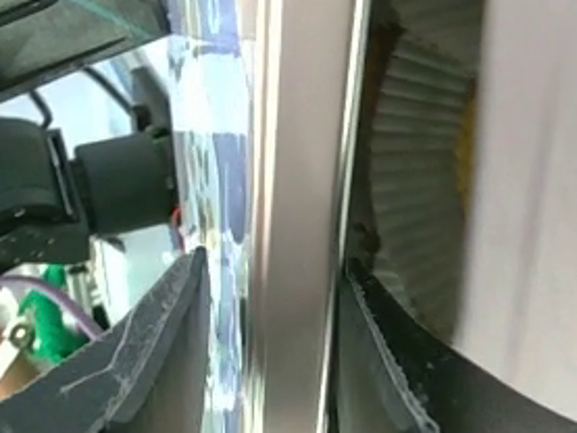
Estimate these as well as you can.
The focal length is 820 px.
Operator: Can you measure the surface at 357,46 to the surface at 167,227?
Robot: 49.9 centimeters
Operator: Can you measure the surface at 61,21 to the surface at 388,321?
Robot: 19.2 centimeters
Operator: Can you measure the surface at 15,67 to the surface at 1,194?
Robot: 20.8 centimeters
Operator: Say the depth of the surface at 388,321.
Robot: 10.9 centimeters
